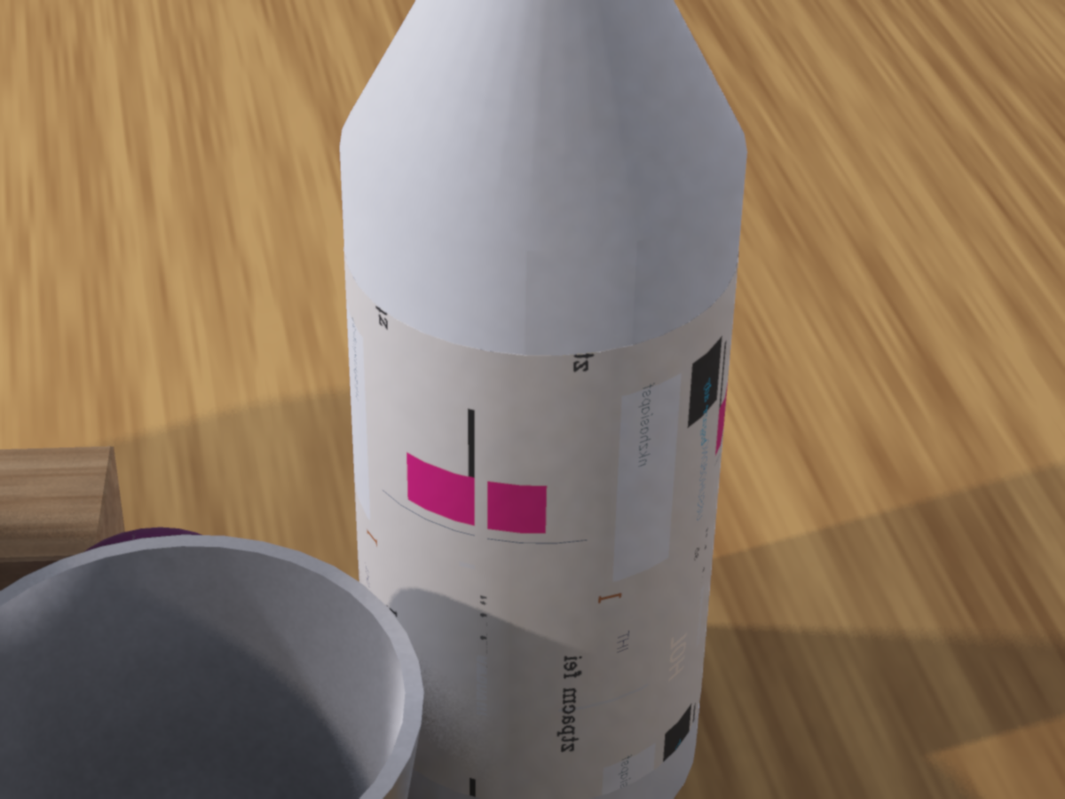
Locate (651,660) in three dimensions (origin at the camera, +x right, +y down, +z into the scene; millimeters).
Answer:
(23, 49, 402)

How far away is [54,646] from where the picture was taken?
0.368m

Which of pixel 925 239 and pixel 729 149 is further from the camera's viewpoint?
pixel 925 239

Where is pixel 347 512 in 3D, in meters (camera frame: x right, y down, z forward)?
(-0.044, 0.027, 0.508)

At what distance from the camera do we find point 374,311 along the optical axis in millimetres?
362

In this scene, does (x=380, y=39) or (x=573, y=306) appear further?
(x=380, y=39)

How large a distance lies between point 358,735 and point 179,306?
0.761ft

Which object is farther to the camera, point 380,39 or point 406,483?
point 380,39

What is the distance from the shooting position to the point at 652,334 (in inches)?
13.91

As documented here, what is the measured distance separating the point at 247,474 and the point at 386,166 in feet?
0.613

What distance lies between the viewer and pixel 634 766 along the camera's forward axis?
416 mm

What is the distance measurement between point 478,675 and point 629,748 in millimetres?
37

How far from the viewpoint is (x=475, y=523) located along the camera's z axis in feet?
1.225

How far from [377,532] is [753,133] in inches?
11.79

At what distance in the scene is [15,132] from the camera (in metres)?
0.650

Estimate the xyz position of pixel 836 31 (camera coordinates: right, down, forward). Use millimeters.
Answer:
(102, -123, 712)

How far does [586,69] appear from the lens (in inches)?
13.14

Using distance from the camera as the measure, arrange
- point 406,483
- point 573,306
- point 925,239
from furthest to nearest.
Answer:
point 925,239 → point 406,483 → point 573,306

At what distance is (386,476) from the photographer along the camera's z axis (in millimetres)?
382

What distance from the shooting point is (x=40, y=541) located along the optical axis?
44.7 cm

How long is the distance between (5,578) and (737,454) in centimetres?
18.3

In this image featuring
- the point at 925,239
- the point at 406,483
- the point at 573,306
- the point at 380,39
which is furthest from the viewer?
the point at 380,39

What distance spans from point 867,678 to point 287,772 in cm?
14.1
